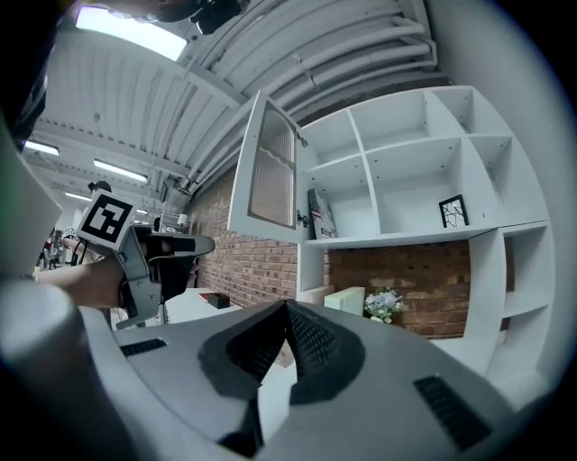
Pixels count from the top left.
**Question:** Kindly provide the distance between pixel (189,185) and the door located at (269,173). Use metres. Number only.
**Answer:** 2.665

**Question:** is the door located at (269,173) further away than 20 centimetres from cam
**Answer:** yes

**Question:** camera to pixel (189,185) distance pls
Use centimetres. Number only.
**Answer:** 222.2

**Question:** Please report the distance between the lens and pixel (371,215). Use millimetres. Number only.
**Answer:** 585

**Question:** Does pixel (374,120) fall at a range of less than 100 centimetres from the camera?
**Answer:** yes

